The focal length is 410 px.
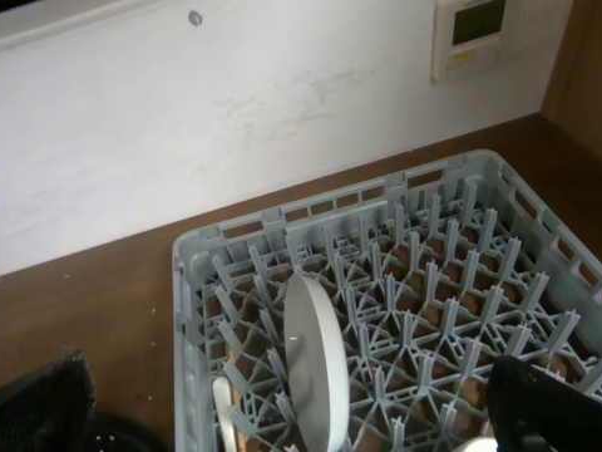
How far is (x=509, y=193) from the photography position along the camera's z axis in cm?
58.9

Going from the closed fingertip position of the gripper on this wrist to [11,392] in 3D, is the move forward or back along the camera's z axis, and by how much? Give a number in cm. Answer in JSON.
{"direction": "back", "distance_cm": 2.6}

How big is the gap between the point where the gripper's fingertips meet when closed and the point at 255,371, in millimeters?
458

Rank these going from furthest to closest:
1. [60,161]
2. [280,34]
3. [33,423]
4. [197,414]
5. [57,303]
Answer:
[57,303]
[60,161]
[280,34]
[197,414]
[33,423]

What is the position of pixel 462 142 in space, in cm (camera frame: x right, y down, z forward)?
(30.7, -16.0, 79.0)

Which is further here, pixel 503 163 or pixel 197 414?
pixel 503 163

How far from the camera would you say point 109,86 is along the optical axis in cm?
56.7

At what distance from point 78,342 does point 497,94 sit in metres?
0.834

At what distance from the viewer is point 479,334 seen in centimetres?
51.1

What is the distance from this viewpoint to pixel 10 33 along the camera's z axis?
49.5 cm

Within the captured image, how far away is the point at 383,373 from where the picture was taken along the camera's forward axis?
48.4 cm

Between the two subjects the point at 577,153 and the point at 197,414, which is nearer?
the point at 197,414

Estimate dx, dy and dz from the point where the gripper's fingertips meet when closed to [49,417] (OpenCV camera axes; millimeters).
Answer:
(-45, 3, -18)

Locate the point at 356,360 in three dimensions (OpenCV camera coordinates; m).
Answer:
(0.070, 0.170, 0.515)

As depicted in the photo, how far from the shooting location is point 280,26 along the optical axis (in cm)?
57.2

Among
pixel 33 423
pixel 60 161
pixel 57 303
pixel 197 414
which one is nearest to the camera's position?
pixel 33 423

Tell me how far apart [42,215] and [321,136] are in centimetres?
50.6

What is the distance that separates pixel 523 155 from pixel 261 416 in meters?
0.629

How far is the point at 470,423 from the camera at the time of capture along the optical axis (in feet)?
1.502

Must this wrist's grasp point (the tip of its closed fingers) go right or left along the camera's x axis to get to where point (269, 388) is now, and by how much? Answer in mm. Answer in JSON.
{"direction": "left", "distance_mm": 36}

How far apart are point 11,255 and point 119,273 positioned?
8.58 inches

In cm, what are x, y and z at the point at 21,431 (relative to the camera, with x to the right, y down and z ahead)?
(-4.9, 3.6, 6.9)

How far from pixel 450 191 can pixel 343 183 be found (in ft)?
0.642

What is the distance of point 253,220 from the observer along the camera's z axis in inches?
24.29

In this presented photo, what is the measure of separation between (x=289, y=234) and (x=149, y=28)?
34.7 cm

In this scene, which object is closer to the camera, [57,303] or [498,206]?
[498,206]

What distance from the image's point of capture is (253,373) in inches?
20.55
